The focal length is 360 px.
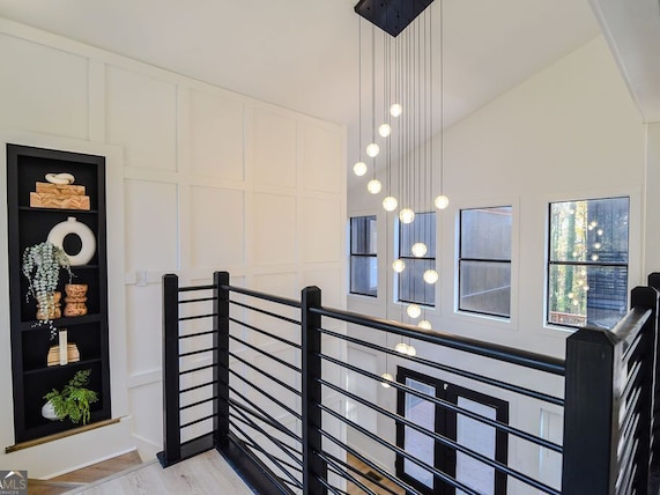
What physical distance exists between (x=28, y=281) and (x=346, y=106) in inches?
140

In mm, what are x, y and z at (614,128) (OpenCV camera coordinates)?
(3039, -1268, 3877)

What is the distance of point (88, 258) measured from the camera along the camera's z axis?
2.70 metres

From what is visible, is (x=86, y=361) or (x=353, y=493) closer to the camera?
(x=86, y=361)

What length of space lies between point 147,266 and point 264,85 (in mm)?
2099

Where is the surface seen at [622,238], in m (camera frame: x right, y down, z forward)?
(3.21, -0.10, 3.98)

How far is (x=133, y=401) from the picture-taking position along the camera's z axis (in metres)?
2.92

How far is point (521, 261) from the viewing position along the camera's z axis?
4589 mm

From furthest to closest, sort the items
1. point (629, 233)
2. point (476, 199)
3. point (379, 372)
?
point (379, 372), point (476, 199), point (629, 233)

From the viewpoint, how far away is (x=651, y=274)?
8.23 ft

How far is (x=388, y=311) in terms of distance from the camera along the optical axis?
20.1 ft

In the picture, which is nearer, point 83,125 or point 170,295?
point 170,295

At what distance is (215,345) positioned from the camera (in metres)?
2.32

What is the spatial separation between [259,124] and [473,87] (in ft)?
8.83

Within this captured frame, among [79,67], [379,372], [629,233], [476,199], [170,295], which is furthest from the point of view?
[379,372]

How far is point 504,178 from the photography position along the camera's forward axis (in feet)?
15.5

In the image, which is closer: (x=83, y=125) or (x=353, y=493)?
(x=83, y=125)

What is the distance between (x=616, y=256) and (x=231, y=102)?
14.7 ft

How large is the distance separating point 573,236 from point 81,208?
5027mm

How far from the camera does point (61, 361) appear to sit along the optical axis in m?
2.55

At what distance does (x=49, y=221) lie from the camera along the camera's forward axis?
8.58ft

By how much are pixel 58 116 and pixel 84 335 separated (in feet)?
5.48

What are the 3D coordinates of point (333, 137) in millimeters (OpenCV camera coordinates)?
(42, -1423, 4603)
